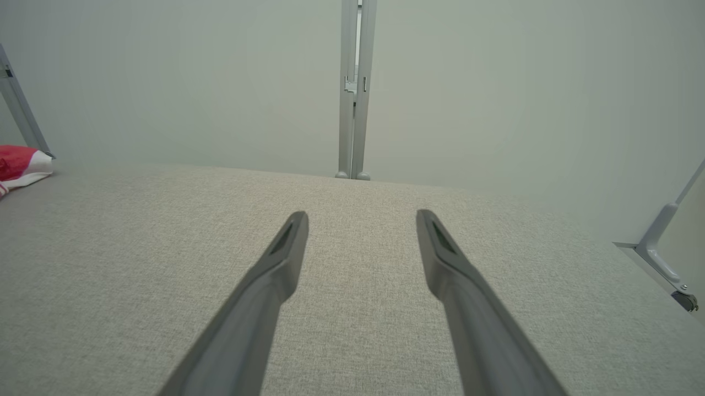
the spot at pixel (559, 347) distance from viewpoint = 0.22 metres
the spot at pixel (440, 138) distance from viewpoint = 0.75 metres
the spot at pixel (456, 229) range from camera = 0.36 metres
